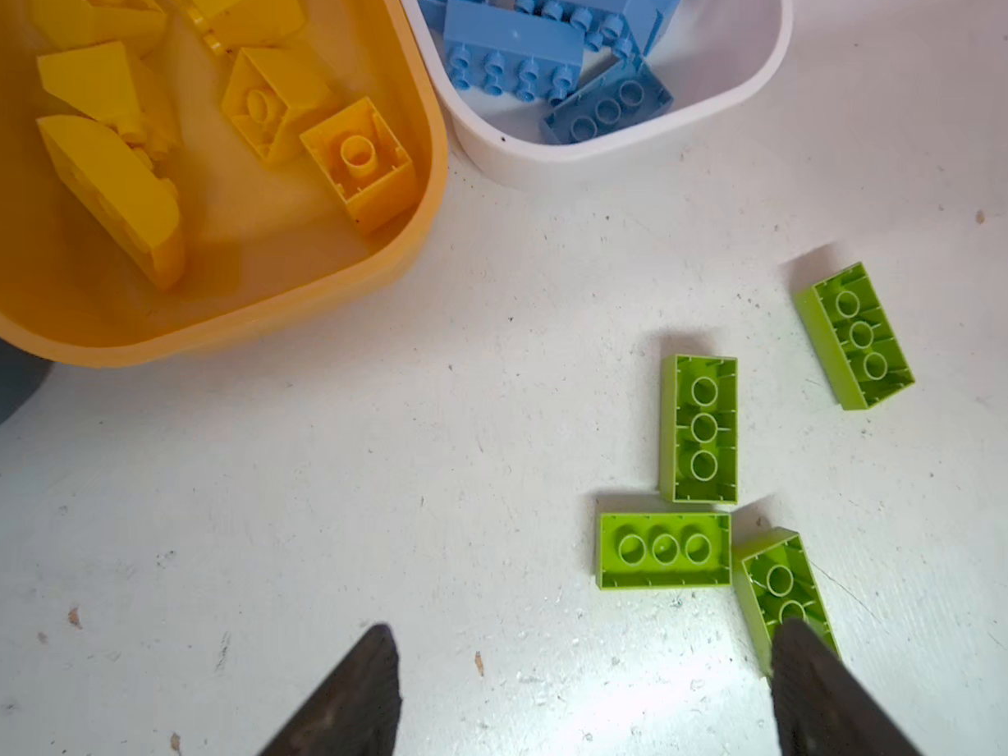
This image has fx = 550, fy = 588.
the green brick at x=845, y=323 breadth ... 3.9 cm.
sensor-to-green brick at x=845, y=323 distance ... 28.3 cm.
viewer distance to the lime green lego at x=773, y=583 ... 26.1 cm.
